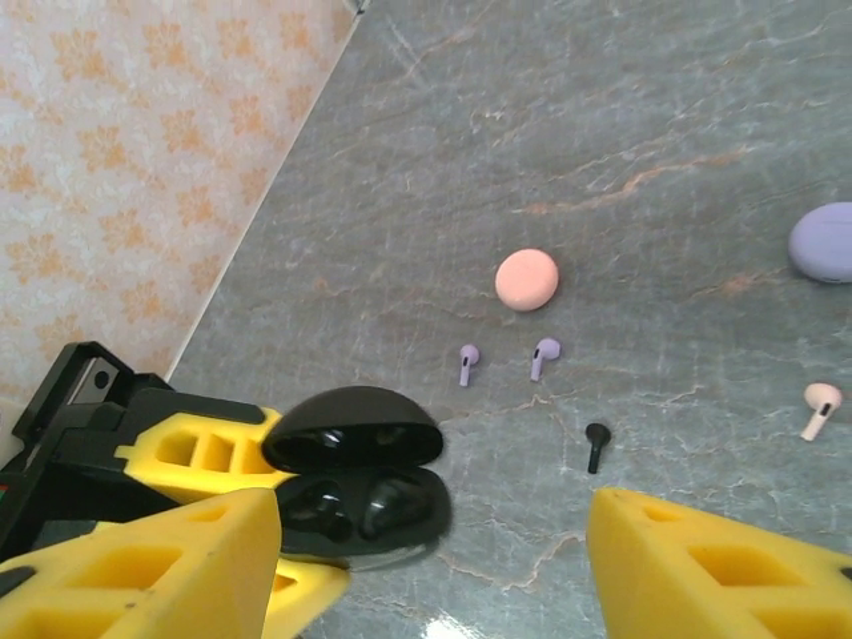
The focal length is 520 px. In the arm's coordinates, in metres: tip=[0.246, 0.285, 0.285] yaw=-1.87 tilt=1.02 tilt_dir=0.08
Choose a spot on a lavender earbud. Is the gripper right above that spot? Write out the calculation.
Lavender earbud: pixel (549, 349)
Going straight down, the gripper lands at: (675, 552)
Offset right in the picture ≈ -0.057 m
Offset up in the picture ≈ 0.136 m
Picture right, in the arm's axes = (cos(yaw), sin(yaw)) = (cos(-1.87), sin(-1.87)) = (-0.295, -0.956)
Picture up, in the arm's axes = (-sin(yaw), cos(yaw)) = (0.956, -0.295)
Move = offset right * picture right + offset up * picture up = -0.057 * (-0.295, -0.956) + 0.136 * (0.956, -0.295) = (0.147, 0.014) m
New position = tip + move = (0.246, 0.285) + (0.147, 0.014) = (0.393, 0.299) m
Length of the move = sqrt(0.147^2 + 0.014^2) = 0.148 m
Lined up (within 0.02 m)? 0.148 >= 0.02, so no
